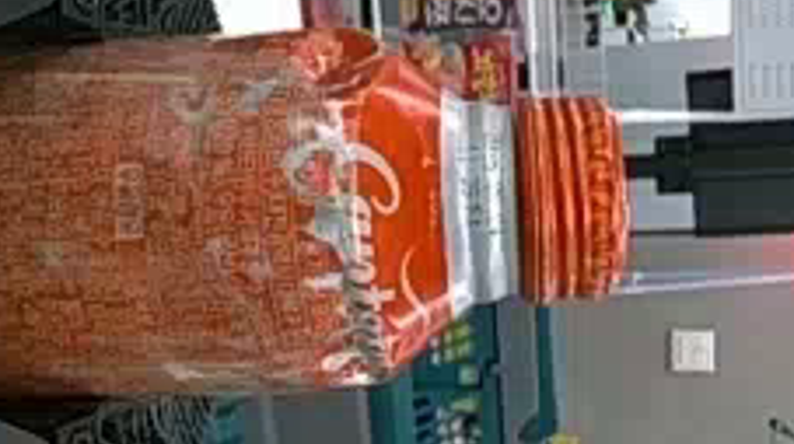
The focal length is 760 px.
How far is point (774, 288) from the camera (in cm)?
218.1
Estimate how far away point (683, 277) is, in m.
2.210
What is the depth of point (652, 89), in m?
2.060
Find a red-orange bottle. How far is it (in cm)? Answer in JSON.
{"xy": [229, 215], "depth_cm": 11.5}
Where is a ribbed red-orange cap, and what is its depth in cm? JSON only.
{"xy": [571, 201], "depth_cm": 13.0}
